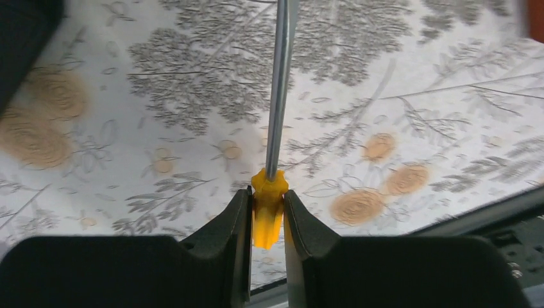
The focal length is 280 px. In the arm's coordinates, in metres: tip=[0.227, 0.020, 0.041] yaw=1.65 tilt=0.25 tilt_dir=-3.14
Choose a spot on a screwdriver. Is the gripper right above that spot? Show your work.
Screwdriver: pixel (269, 183)
Spot straight below the gripper: (269, 191)
Gap right in the picture ≈ 0.000 m
Gap up in the picture ≈ 0.012 m
Picture right, in the arm's axes = (cos(yaw), sin(yaw)) = (cos(1.65), sin(1.65)) = (-0.079, 0.997)
Picture up, in the arm's axes = (-sin(yaw), cos(yaw)) = (-0.997, -0.079)
Move = gap right * picture right + gap up * picture up = 0.000 * (-0.079, 0.997) + 0.012 * (-0.997, -0.079) = (-0.012, -0.001) m
New position = tip + move = (0.227, 0.020) + (-0.012, -0.001) = (0.215, 0.019) m
Distance to move = sqrt((-0.012)^2 + (-0.001)^2) = 0.012 m
Lined up (within 0.02 m)? 0.012 < 0.02, so yes
